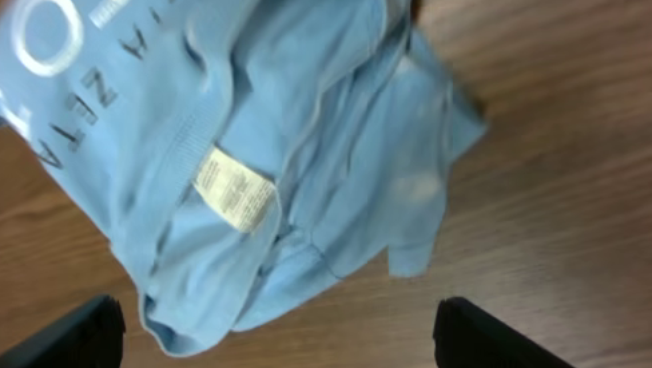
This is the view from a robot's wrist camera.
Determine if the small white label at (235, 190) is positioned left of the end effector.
Yes.
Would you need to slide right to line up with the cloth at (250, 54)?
No.
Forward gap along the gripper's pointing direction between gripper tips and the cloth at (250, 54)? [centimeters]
10.2 centimeters.
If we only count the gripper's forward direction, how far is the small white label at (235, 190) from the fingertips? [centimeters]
8.8 centimeters.
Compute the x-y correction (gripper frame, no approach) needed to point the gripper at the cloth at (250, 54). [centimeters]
Left 1.2 centimeters, up 3.8 centimeters.
